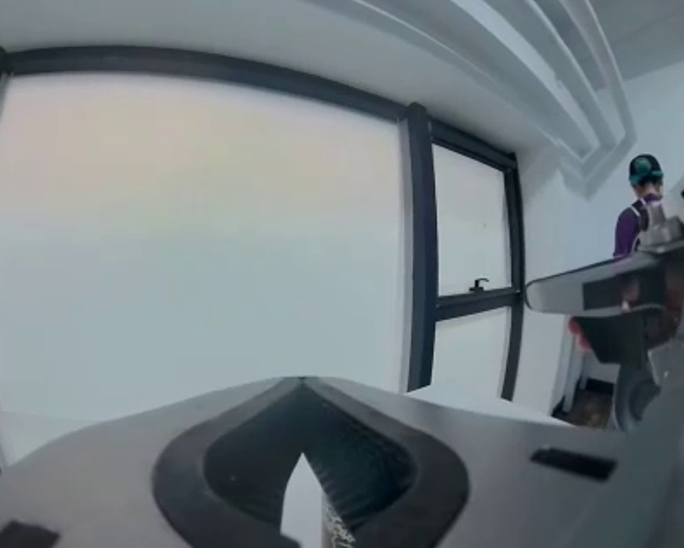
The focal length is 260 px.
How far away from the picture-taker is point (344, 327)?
3.194 ft

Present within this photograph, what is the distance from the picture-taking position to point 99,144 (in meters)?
0.523

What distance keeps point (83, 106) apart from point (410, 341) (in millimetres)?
1518

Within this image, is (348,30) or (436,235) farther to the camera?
(436,235)

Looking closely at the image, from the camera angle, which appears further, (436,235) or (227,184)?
(436,235)

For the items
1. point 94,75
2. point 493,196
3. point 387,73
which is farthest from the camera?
point 493,196

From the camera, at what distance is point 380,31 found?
0.626 meters

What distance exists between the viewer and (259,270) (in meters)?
0.807

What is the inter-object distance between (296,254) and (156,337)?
1.706ft

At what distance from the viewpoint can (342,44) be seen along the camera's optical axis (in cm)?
67.4

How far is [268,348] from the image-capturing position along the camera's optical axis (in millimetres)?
829

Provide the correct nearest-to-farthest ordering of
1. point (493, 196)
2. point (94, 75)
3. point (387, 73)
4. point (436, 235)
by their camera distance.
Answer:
point (94, 75) < point (387, 73) < point (436, 235) < point (493, 196)

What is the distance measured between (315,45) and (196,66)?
413 millimetres

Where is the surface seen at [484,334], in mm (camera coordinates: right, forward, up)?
(820, 1443, -353)

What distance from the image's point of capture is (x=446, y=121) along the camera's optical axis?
1.191 m

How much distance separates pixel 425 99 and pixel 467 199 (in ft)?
1.855

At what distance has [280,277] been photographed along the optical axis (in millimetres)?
843

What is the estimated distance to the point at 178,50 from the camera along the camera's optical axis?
581mm

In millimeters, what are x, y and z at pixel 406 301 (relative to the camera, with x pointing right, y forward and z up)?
(278, 1127, -120)

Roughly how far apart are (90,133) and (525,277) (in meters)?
2.288

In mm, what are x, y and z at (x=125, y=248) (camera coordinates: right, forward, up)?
(-623, 594, 63)

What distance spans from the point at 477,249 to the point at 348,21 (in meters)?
1.228

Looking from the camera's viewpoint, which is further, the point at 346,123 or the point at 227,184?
the point at 346,123
